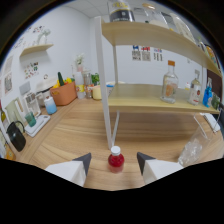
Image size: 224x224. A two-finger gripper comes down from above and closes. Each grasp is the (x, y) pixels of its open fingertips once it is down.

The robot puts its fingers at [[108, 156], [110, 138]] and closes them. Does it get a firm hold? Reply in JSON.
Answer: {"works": false, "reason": "finger_hits_object"}

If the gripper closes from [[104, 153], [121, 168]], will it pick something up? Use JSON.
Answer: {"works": true}

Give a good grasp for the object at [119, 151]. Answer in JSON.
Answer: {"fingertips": [[105, 156], [126, 158]]}

